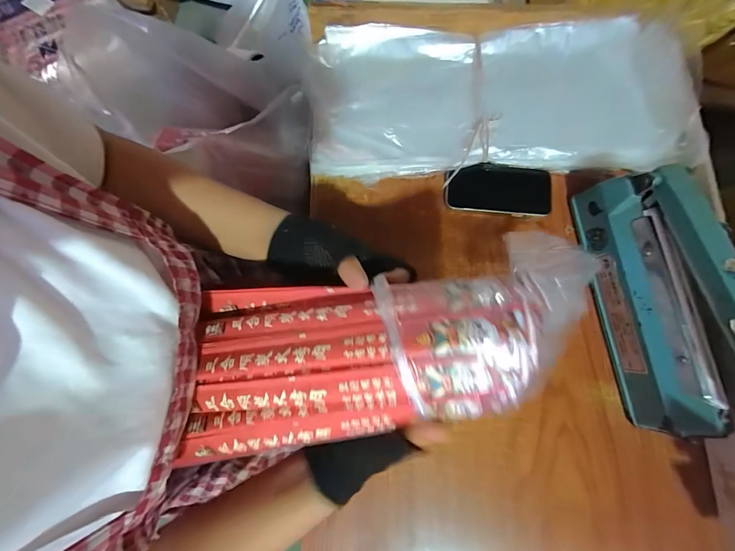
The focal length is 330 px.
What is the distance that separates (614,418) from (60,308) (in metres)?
0.563

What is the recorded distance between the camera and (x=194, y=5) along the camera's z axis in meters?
1.036

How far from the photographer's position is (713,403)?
1.090ft

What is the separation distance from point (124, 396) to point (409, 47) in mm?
540

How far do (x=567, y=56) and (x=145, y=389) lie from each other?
2.083 ft

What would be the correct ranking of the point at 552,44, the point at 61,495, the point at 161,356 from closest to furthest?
the point at 61,495 < the point at 161,356 < the point at 552,44

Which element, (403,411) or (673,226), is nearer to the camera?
(403,411)

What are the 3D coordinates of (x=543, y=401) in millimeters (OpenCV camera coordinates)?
(231, 165, 425)

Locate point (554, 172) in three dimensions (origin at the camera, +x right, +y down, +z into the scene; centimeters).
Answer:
(27.0, -14.9, 46.9)

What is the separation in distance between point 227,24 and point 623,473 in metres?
1.455

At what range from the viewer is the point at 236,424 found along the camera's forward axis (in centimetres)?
26.3

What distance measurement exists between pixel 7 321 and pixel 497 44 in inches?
23.91

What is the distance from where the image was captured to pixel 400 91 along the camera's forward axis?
0.470 metres

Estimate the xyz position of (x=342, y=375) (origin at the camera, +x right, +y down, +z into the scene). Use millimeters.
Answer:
(-18, 71, 234)

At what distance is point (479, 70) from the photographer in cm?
48.0

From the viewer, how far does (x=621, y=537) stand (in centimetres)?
39.1

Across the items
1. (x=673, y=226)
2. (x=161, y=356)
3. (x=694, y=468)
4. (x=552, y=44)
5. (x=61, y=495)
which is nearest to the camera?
(x=61, y=495)

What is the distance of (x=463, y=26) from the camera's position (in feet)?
1.547

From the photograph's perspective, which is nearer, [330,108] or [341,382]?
[341,382]

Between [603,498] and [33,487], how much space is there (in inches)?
21.44

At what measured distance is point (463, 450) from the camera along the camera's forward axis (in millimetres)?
416

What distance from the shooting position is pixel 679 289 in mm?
355

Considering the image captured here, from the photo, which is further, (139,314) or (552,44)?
(552,44)
